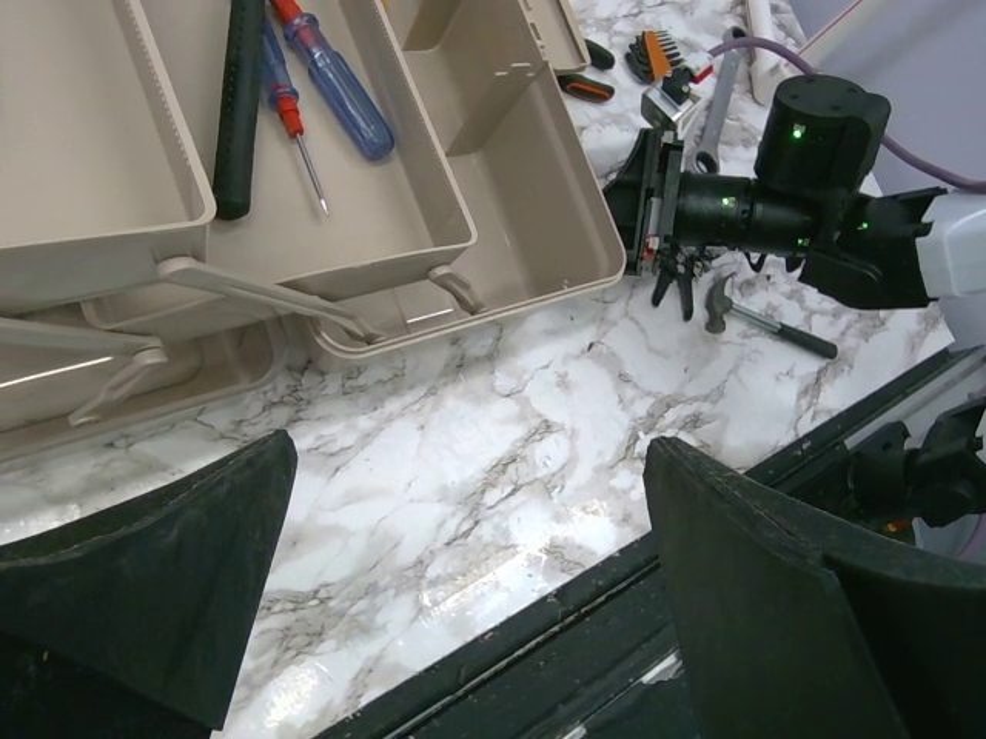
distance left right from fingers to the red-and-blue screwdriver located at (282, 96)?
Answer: left: 10.3 centimetres
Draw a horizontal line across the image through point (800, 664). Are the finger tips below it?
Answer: no
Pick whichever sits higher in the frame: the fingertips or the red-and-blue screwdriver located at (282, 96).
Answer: the red-and-blue screwdriver located at (282, 96)
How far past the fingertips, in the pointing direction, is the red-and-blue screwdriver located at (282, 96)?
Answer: around 22.5 centimetres
